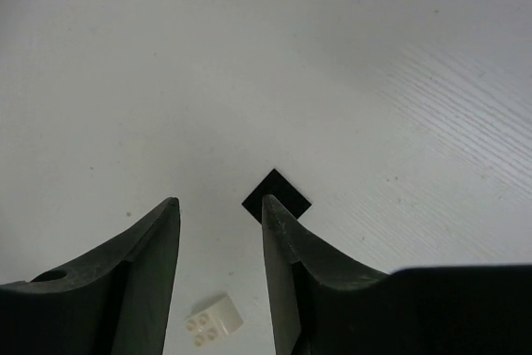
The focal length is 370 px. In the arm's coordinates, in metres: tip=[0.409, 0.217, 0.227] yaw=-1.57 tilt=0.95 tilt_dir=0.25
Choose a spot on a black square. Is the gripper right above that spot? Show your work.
Black square: pixel (274, 185)
Where the gripper would land: (301, 185)
Error right in the picture ≈ -0.025 m
Error up in the picture ≈ 0.000 m
Picture right, in the arm's axes = (cos(yaw), sin(yaw)) = (cos(-1.57), sin(-1.57)) = (0.001, -1.000)
Picture up, in the arm's axes = (-sin(yaw), cos(yaw)) = (1.000, 0.001)
Move = error right * picture right + error up * picture up = -0.025 * (0.001, -1.000) + 0.000 * (1.000, 0.001) = (0.000, 0.025) m
Target = tip + move = (0.409, 0.217) + (0.000, 0.025) = (0.409, 0.242) m
Length of the move = sqrt(0.000^2 + 0.025^2) = 0.025 m
Lined up (within 0.02 m)? 0.025 >= 0.02, so no
